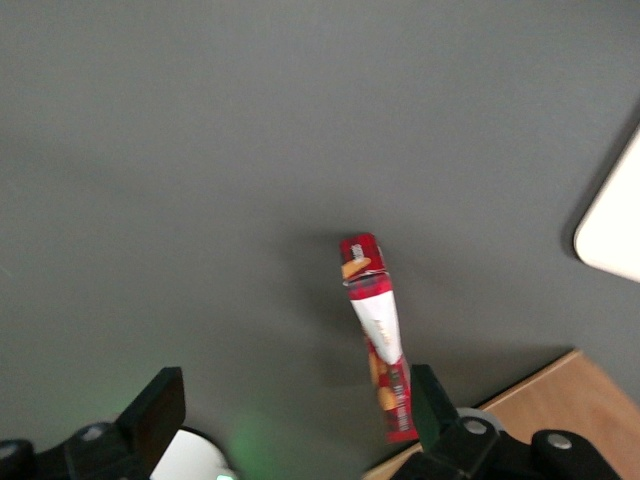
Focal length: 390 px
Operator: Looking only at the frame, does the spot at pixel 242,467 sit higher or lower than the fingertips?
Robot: Lower.
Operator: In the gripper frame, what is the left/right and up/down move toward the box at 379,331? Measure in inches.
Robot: 2.6 inches to the right, then 2.4 inches down.
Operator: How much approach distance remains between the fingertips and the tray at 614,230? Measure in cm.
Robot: 26.7 centimetres.
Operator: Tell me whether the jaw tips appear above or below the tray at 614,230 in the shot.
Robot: Below.
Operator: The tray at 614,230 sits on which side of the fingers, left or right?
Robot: Right.
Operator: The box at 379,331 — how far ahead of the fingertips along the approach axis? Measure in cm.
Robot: 19.2 centimetres.
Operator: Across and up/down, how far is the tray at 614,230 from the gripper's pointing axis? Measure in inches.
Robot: 13.2 inches to the right, then 1.0 inches up.
